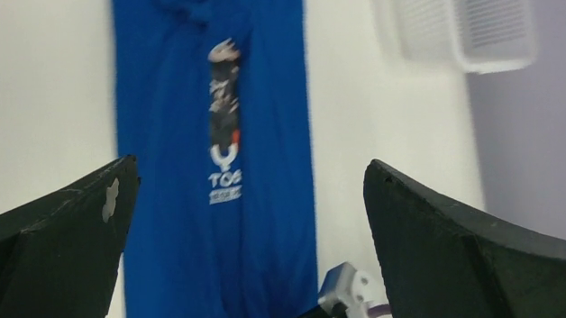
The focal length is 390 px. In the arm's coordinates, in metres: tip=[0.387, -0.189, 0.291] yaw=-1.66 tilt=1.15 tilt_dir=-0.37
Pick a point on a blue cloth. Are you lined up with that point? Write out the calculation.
Blue cloth: pixel (220, 260)
Spot straight below the gripper: (98, 184)
Error right in the picture: about 0.133 m
Error up in the picture: about -0.080 m
Picture right, in the arm's axes = (cos(yaw), sin(yaw)) = (cos(-1.66), sin(-1.66)) = (-0.089, -0.996)
Picture up, in the arm's axes = (-sin(yaw), cos(yaw)) = (0.996, -0.089)
Move = error right * picture right + error up * picture up = 0.133 * (-0.089, -0.996) + (-0.080) * (0.996, -0.089) = (-0.092, -0.125) m
Target = tip + move = (0.387, -0.189) + (-0.092, -0.125) = (0.295, -0.314) m
Length of the move = sqrt((-0.092)^2 + (-0.125)^2) = 0.155 m
Lined up (within 0.02 m)? 0.155 >= 0.02, so no
